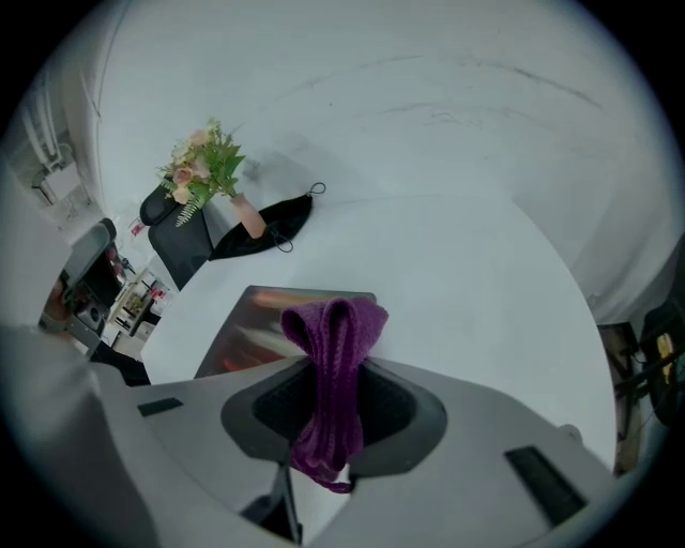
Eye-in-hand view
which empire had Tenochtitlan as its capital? The Aztec Empire
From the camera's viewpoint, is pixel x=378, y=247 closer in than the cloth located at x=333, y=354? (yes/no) No
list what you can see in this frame A purple cloth in a gripper, a white table, a flat dark rectangular item, a vase of flowers, a black fabric item with cord loops, and black chairs.
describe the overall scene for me A gripper is holding a folded purple cloth above a white table, seen through a fisheye lens. On the table are a flat rectangular item and a pinkish vase of flowers next to some black fabric. A pale wall is behind, with chairs and a cluttered room off to the left.
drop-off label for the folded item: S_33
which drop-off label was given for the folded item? S_33
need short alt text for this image Fisheye view of a gripper holding a bunched purple cloth over a white table with a vase of flowers.
